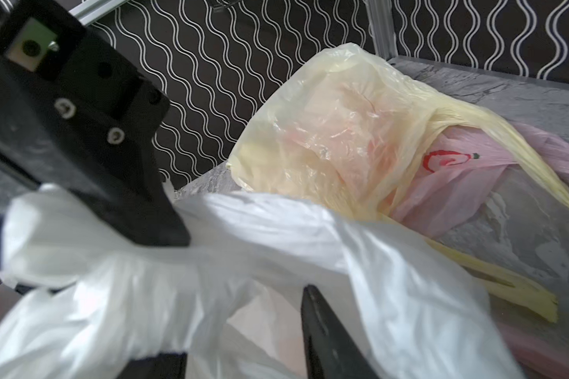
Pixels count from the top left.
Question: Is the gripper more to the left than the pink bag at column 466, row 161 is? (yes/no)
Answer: yes

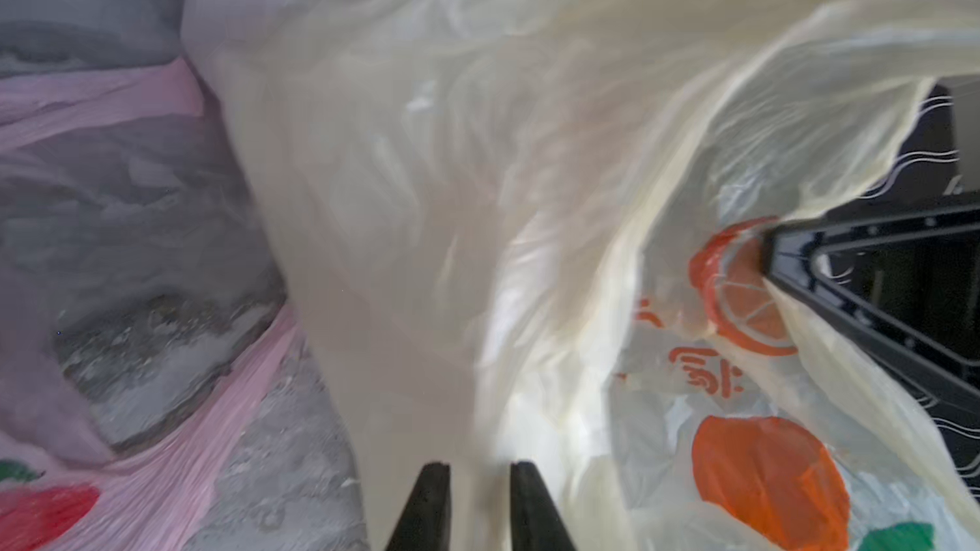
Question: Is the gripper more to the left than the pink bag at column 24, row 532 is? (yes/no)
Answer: no

